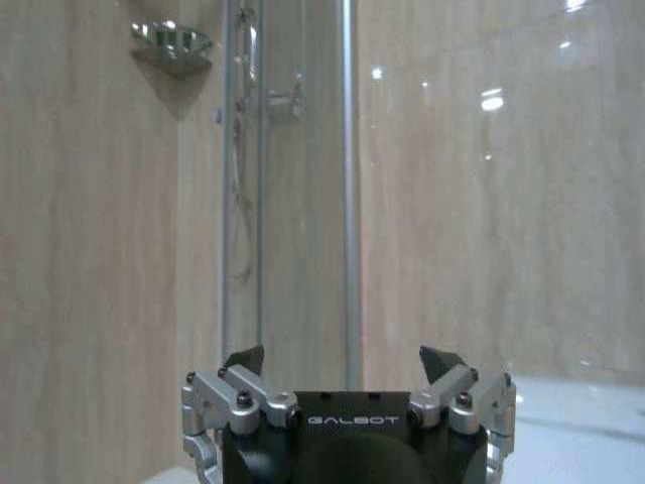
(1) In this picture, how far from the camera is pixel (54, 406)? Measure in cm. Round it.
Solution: 106 centimeters.
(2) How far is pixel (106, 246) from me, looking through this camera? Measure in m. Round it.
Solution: 1.20 meters.
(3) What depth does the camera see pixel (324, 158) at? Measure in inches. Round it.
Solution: 41 inches.
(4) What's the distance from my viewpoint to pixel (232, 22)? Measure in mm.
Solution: 679 millimeters.
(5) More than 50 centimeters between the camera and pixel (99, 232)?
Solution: Yes.
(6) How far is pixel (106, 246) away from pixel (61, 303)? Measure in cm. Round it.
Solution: 20 centimeters.
